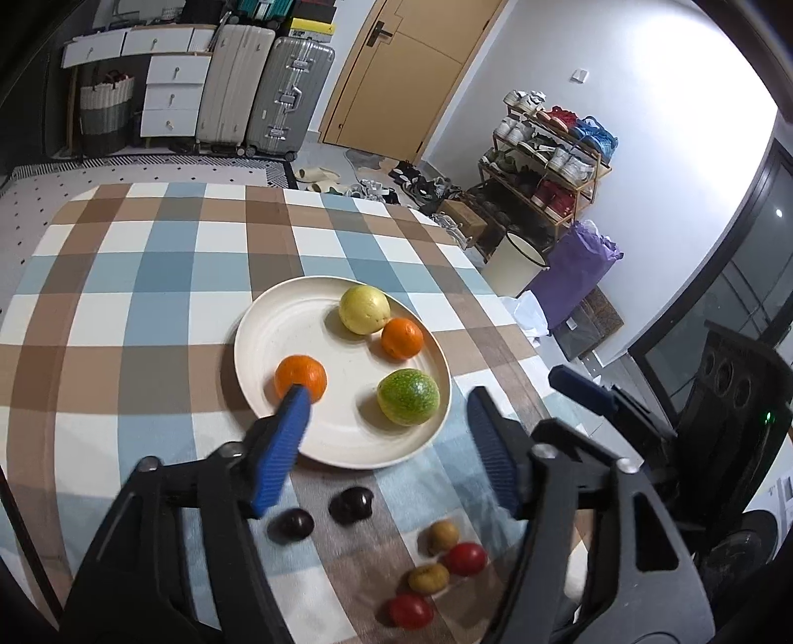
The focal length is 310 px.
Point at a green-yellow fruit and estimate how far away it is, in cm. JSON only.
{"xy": [365, 311], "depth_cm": 27.8}
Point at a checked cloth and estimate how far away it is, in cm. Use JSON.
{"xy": [136, 289], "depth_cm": 22.3}
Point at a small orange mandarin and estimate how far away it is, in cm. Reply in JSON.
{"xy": [296, 370], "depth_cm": 21.1}
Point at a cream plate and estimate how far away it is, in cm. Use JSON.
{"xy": [296, 316], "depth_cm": 28.3}
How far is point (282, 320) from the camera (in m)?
0.27
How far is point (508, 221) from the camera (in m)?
1.51
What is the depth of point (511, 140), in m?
1.37
